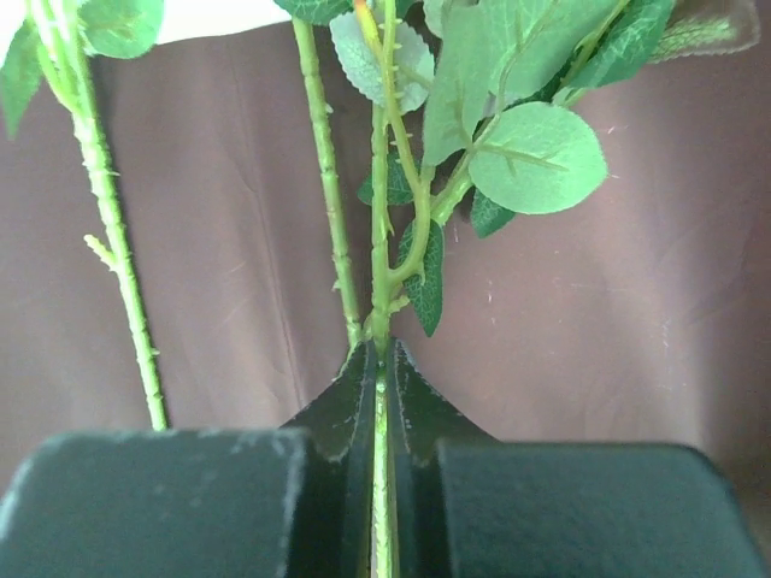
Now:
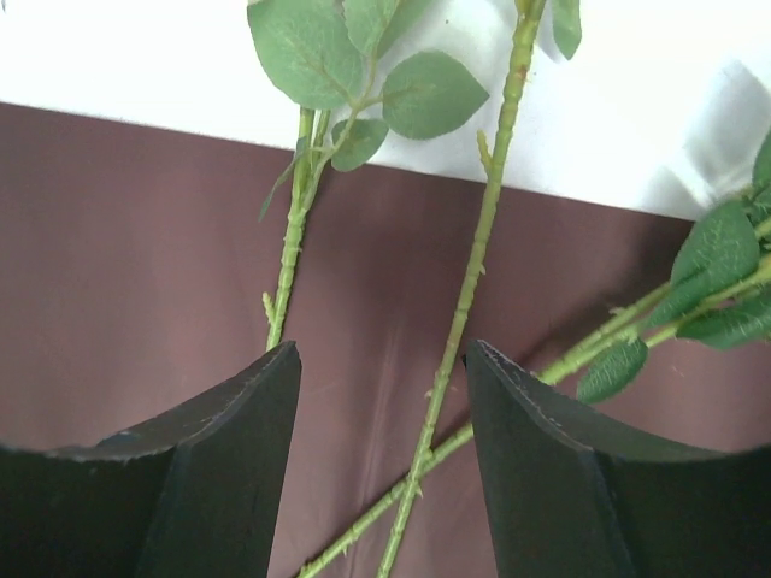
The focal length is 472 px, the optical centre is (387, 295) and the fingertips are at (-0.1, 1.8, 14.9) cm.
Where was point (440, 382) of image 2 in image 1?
[340, 265]
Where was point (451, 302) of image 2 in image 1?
[312, 165]
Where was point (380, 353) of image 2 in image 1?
[261, 269]
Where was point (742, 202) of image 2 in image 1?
out of view
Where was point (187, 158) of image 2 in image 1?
out of view
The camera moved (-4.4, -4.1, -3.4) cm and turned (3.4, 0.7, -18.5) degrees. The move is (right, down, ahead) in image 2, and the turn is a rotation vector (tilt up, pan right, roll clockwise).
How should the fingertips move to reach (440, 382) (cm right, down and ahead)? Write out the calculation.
Match in image 1: (340, 265)
Lens distortion: small
Without the rotation = (340, 265) rotated by (-3.4, -0.7, 18.5) degrees = (342, 278)
Shift in y = 278 - 382 = -104 px
Pixels from centre = 278 - 295 = -17 px
Depth = (focal length × move down - pixels from centre × move ahead) / shift = (472 × (-4.1) - (-17) × (-3.4)) / (-104) = (-1935.2 - 57.8) / (-104) = -1993 / (-104) = 19.2 cm
Right of the camera = (x - centre x) × depth / focal length = (440 - 387) × 19.2 / 472 = 2.2 cm
Down from the camera = (y - centre y) × depth / focal length = (382 - 295) × 19.2 / 472 = 3.5 cm
Offset = (right, down, depth) - fingertips = (2.2, 3.5, 19.2) - (-0.1, 1.8, 14.9) = (2.3, 1.7, 4.3) cm
Between the fingers? no
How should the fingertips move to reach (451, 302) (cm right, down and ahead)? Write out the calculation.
Match in image 1: (312, 165)
Lens distortion: small
Without the rotation = (312, 165) rotated by (-3.4, -0.7, 18.5) degrees = (347, 176)
Shift in y = 176 - 302 = -126 px
Pixels from centre = 176 - 295 = -119 px
Depth = (focal length × move down - pixels from centre × move ahead) / shift = (472 × (-4.1) - (-119) × (-3.4)) / (-126) = (-1935.2 - 404.6) / (-126) = -2339.8 / (-126) = 18.6 cm
Right of the camera = (x - centre x) × depth / focal length = (451 - 387) × 18.6 / 472 = 2.5 cm
Down from the camera = (y - centre y) × depth / focal length = (302 - 295) × 18.6 / 472 = 0.3 cm
Offset = (right, down, depth) - fingertips = (2.5, 0.3, 18.6) - (-0.1, 1.8, 14.9) = (2.6, -1.5, 3.7) cm
Between the fingers? no
